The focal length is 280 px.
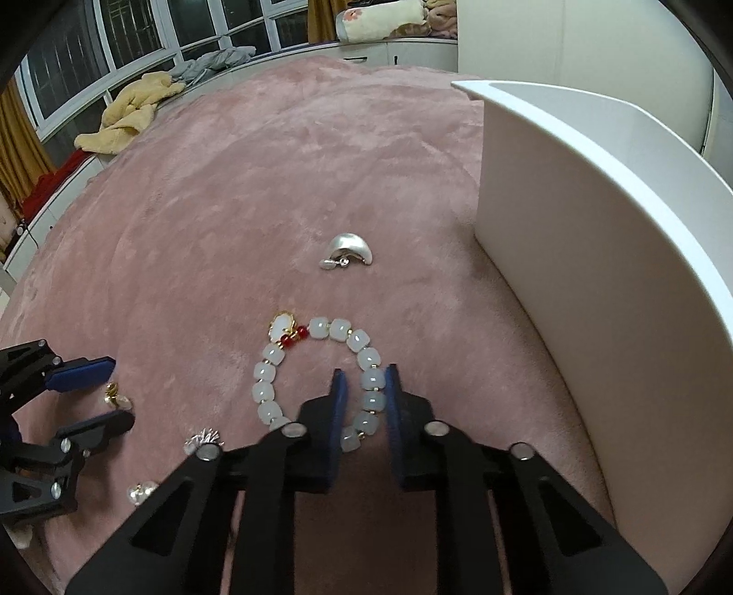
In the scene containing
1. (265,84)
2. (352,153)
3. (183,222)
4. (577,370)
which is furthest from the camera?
(265,84)

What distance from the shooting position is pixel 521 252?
116mm

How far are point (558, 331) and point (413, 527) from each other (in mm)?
103

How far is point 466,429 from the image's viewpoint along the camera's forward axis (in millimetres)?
102

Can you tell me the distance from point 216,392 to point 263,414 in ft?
0.10

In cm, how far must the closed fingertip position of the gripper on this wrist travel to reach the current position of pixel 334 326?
3.1

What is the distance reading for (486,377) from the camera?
11.3cm

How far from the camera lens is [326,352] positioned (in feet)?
0.42

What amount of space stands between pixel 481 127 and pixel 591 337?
0.26 m

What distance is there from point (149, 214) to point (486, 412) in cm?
28.1

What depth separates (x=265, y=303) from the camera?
0.472 feet

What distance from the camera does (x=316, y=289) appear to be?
14.7 centimetres

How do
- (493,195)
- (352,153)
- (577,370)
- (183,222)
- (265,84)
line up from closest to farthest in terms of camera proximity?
1. (577,370)
2. (493,195)
3. (183,222)
4. (352,153)
5. (265,84)

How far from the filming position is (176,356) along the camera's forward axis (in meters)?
0.12

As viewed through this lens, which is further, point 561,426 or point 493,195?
point 493,195

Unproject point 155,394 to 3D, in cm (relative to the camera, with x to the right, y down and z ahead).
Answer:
(-11.2, 4.8, 11.3)

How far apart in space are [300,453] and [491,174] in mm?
137

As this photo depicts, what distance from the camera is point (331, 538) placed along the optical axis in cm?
8.2

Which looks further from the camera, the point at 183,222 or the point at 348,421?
the point at 183,222

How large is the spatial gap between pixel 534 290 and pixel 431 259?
5.9 cm

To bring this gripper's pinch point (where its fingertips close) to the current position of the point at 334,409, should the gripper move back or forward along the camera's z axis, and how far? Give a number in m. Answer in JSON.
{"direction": "back", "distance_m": 0.038}

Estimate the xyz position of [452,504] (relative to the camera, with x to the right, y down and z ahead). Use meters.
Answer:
(0.020, 0.046, 0.051)

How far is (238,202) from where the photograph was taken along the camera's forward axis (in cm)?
17.7

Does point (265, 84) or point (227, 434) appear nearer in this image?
point (227, 434)

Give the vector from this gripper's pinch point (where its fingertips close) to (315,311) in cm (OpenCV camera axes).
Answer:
(-2.7, -3.3, 1.1)

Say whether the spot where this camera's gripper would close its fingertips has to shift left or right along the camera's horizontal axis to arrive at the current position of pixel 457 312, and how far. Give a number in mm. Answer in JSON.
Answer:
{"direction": "right", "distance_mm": 43}

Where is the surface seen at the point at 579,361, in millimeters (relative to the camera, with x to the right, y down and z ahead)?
(89, 24, 92)
